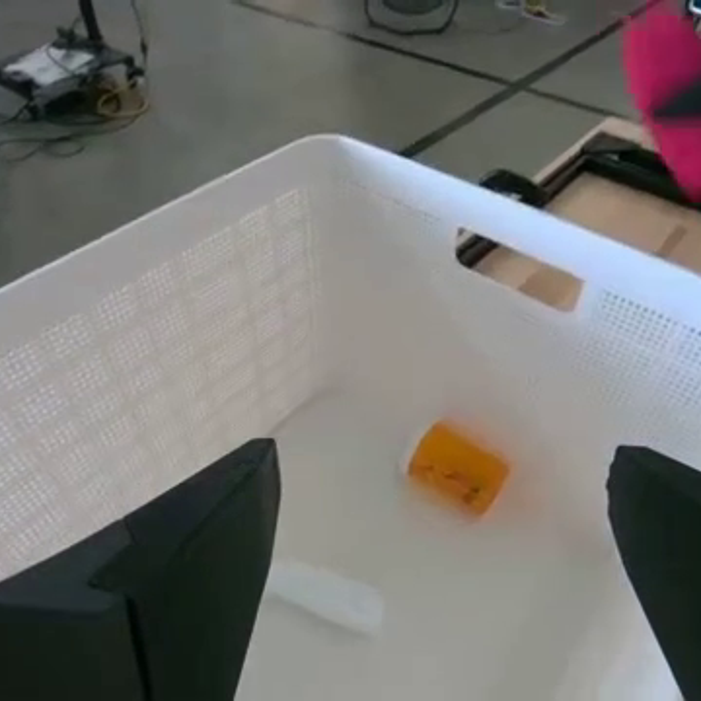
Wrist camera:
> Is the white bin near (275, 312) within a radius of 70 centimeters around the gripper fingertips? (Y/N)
Y.
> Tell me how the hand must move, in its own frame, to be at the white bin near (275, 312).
8.4 centimeters left / 5.8 centimeters down / 30.0 centimeters forward.
